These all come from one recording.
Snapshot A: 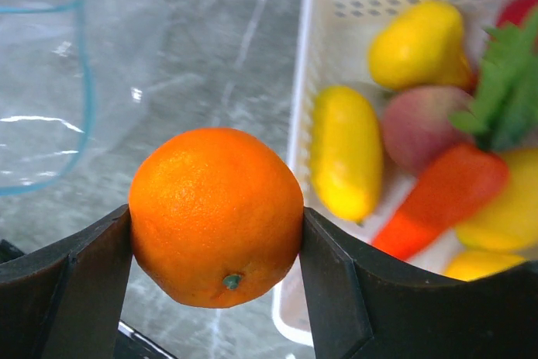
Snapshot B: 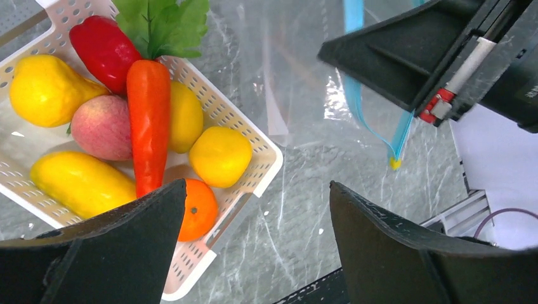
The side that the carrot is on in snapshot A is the right.
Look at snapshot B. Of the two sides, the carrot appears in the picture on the left.
